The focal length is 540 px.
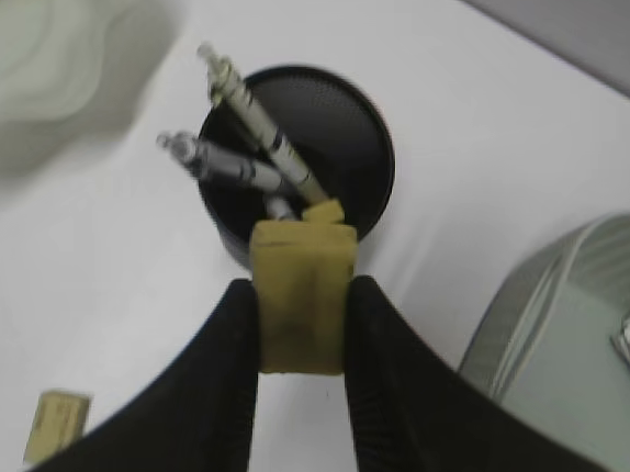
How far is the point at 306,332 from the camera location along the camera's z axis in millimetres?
112

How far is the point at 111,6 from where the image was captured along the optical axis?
0.300 meters

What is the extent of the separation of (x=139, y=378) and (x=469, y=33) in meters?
0.288

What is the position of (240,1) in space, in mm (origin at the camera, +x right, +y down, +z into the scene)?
(-47, -147, 332)

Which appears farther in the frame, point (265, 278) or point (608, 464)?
point (608, 464)

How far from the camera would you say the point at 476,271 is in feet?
1.061

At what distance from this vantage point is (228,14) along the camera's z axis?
0.330m

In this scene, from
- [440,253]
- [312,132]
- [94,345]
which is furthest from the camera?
[440,253]

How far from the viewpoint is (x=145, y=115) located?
1.026 feet

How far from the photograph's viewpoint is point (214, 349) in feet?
0.293

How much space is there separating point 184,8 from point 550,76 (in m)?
0.236

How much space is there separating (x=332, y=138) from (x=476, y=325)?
14.3cm

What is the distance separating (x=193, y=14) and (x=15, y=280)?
7.28 inches

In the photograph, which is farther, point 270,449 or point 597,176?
point 597,176

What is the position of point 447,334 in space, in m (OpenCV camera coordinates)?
(0.076, 0.056, 0.315)

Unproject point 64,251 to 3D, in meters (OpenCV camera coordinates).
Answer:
(-0.137, 0.009, 0.295)

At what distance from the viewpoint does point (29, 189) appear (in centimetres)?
29.8

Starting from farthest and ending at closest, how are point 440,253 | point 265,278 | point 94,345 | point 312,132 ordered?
1. point 440,253
2. point 94,345
3. point 312,132
4. point 265,278

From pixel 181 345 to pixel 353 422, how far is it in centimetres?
20.1

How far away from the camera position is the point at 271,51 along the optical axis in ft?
1.082

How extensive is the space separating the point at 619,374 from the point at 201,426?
32.1cm

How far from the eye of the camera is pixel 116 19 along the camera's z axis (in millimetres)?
306

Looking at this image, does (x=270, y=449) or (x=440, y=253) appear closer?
(x=270, y=449)
